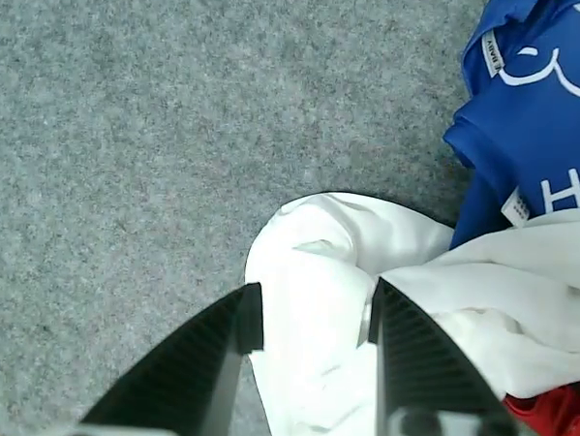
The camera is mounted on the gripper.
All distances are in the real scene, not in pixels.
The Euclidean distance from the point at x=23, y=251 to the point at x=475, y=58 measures 0.28 m.
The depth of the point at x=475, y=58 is 0.22 m.
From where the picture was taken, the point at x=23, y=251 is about 0.27 m away.
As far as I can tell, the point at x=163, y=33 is 0.25 m from the camera.
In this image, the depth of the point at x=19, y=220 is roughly 0.27 m.
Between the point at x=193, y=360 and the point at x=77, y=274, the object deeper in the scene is the point at x=77, y=274.
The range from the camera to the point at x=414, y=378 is 0.09 m.
